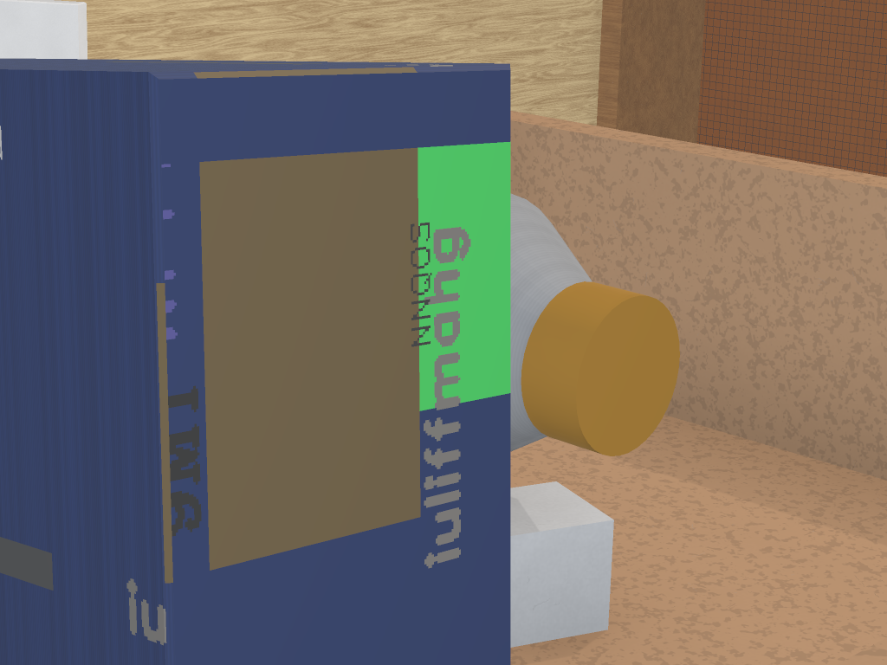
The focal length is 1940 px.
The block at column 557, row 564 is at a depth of 379 millimeters.
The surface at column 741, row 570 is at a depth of 421 millimeters.
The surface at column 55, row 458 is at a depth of 229 millimeters.
